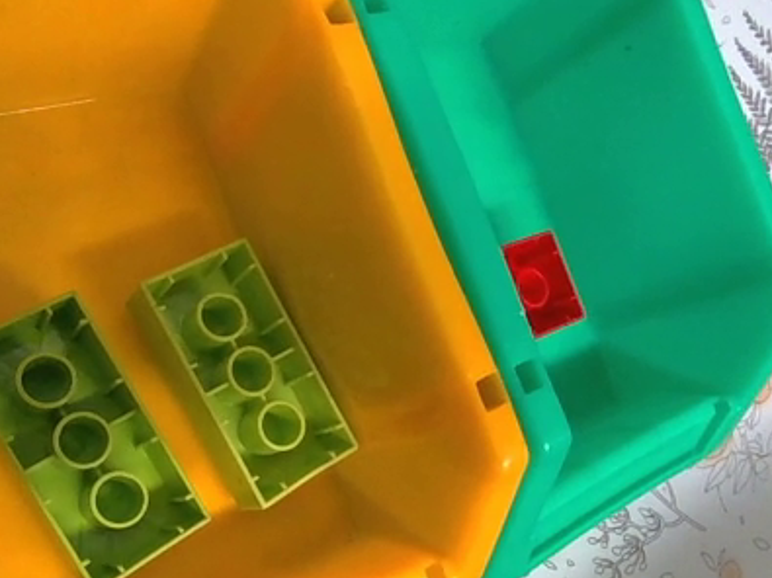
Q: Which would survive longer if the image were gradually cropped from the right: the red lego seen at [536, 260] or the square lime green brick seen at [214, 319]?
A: The square lime green brick
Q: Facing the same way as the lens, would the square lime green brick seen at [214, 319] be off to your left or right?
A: Left
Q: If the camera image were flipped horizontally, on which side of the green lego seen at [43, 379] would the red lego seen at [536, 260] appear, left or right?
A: Left
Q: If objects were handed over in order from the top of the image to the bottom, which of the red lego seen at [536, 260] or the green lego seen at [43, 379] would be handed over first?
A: The red lego
